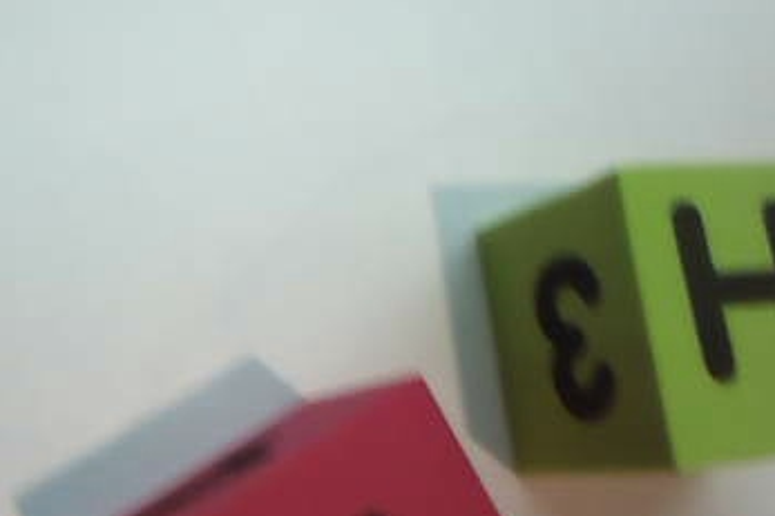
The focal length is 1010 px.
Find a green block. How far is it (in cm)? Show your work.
Location: (682, 309)
Endpoints: (664, 167), (709, 463)
Span in pixels = √((709 - 664)² + (463 - 167)²) = 299 px
True span ≈ 5.0 cm
Depth = focal length × true span / span in pixels = 1010 × 5.0 / 299 = 16.9 cm
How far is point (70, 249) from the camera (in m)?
0.193
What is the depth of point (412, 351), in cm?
20.9
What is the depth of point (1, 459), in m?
0.179
